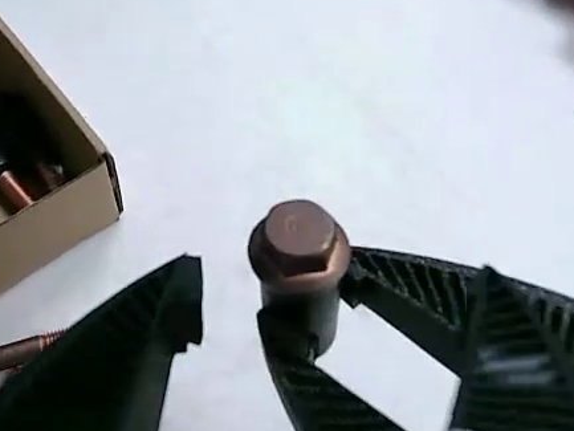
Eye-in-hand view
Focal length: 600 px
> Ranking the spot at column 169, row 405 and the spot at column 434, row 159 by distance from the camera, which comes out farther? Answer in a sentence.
My answer is the spot at column 434, row 159.
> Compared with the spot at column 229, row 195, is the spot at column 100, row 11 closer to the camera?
nope
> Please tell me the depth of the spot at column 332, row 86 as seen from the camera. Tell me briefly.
Approximately 0.338 meters.
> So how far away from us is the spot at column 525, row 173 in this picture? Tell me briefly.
Looks like 0.328 meters.
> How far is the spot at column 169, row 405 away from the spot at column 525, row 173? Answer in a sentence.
It's about 0.216 meters.
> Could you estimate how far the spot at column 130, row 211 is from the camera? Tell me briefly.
0.287 meters, roughly.
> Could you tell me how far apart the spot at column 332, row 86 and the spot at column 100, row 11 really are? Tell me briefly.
roughly 0.145 meters
